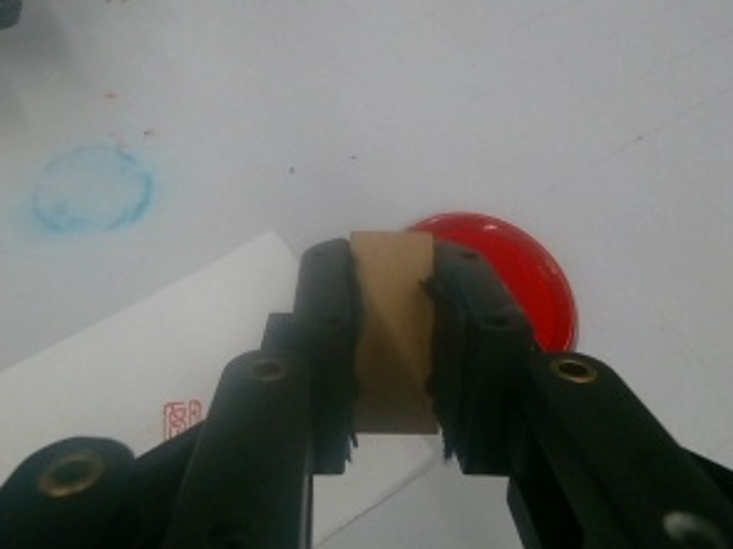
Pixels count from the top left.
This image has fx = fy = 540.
**Question:** Determine whether the paper sheet at pixel (118, 383) is positioned at a distance of less than 9cm from the camera. Yes or no?
**Answer:** no

**Question:** Could you check if the spot at (339, 460) is closer to the camera than 3cm? Yes or no?
**Answer:** no

**Question:** At what distance from the camera does the tan wooden stamp block at pixel (391, 334) appear? [centimeters]
**Answer:** Somewhere near 9.6cm.

**Question:** How far does the spot at (284, 58) lie from the point of view of this shot? [centimeters]
**Answer:** About 26.7cm from the camera.

**Question:** i need the depth for the spot at (232, 120)
[centimeters]
**Answer:** Somewhere near 24.6cm.

**Question:** Depth reading at the spot at (50, 284)? [centimeters]
**Answer:** Its depth is about 20.2cm.

**Question:** Say how far the tan wooden stamp block at pixel (391, 334) is from the paper sheet at pixel (118, 383). [centimeters]
**Answer:** About 13.4cm.

**Question:** Estimate depth: the spot at (629, 65). [centimeters]
**Answer:** Roughly 29.3cm.

